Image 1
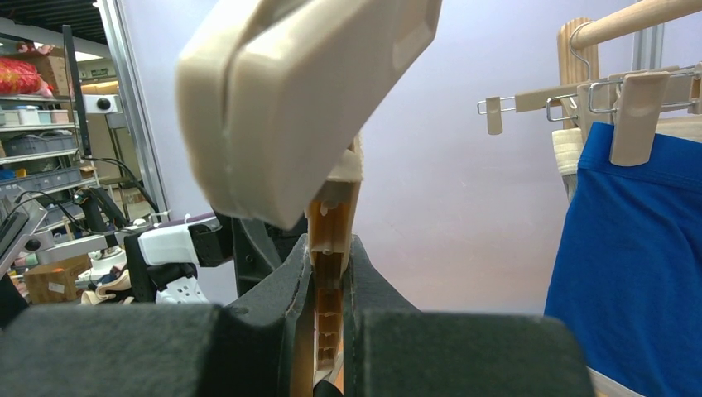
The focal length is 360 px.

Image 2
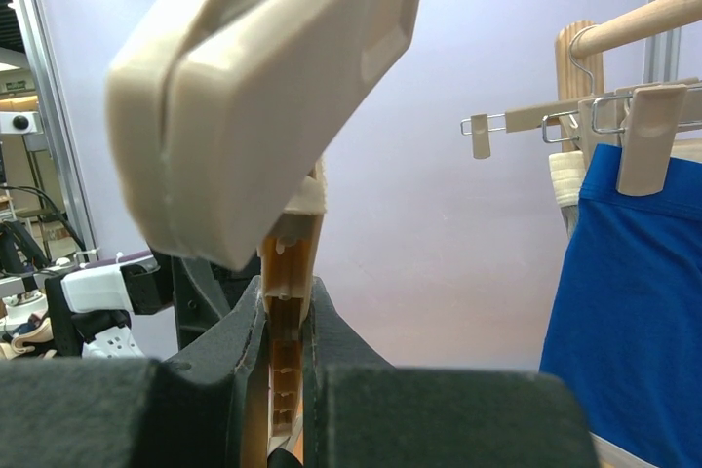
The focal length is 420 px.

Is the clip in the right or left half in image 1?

right

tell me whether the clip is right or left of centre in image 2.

right

